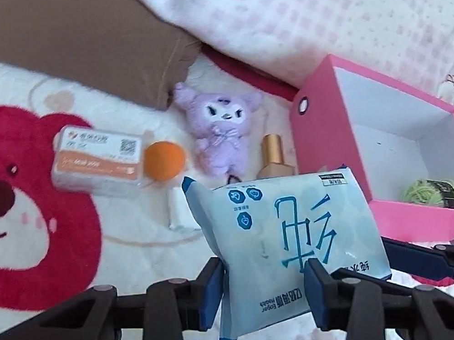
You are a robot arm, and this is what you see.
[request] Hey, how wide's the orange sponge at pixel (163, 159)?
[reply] 0.043m
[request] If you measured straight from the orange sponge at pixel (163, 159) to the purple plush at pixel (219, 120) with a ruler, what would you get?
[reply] 0.079m
